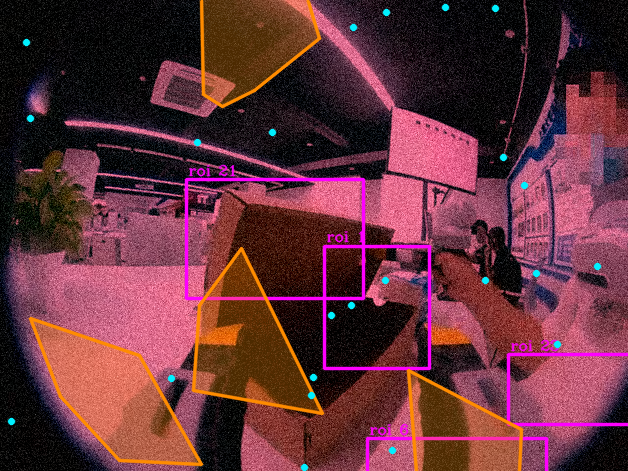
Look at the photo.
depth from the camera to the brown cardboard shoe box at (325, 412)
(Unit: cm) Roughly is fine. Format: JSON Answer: {"answer_cm": 10}
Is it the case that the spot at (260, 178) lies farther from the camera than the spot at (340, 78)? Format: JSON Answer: {"answer": true}
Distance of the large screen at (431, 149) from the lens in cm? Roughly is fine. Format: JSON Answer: {"answer_cm": 90}
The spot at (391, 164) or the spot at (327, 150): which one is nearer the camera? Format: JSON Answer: {"answer": "spot at (391, 164)"}
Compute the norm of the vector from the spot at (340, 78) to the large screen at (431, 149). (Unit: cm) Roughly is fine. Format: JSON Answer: {"answer_cm": 194}
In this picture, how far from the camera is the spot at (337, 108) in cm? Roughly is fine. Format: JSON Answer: {"answer_cm": 271}
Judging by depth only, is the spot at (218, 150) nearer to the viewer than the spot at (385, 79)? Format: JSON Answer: {"answer": false}
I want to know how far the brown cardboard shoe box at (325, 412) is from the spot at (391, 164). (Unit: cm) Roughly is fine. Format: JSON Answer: {"answer_cm": 96}
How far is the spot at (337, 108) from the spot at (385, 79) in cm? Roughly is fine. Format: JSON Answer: {"answer_cm": 102}
